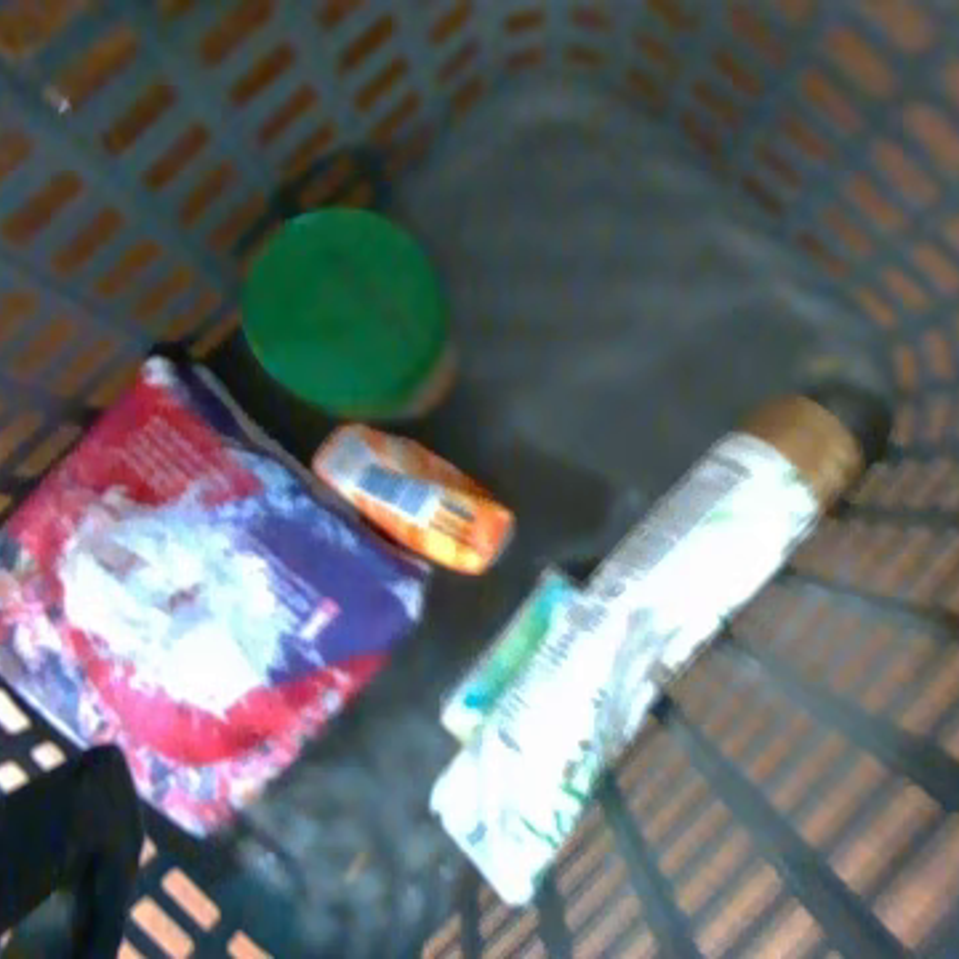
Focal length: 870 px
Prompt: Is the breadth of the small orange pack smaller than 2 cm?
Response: Nope.

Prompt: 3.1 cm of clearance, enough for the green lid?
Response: Nope.

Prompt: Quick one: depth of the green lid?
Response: 29.4 cm.

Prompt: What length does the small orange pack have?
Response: 7.6 cm.

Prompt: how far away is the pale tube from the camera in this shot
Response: 31.9 cm.

